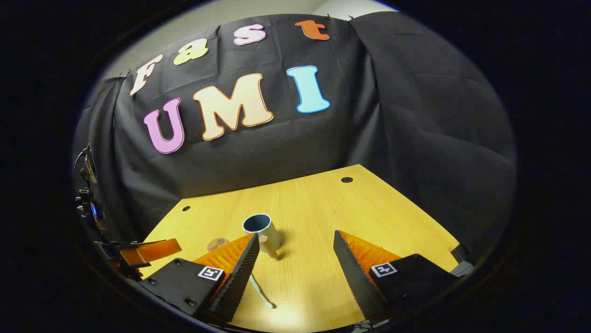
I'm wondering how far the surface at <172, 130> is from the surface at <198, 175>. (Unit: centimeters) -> 32.7 cm or so.
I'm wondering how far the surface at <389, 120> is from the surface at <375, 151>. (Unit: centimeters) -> 20.8 cm or so.
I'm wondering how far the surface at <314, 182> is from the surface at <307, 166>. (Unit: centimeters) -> 11.5 cm or so.
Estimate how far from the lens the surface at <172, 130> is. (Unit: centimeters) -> Maybe 57.3 cm.
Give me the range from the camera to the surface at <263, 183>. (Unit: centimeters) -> Its depth is about 76.3 cm.
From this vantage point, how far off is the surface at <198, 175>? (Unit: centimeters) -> It's about 70.8 cm away.
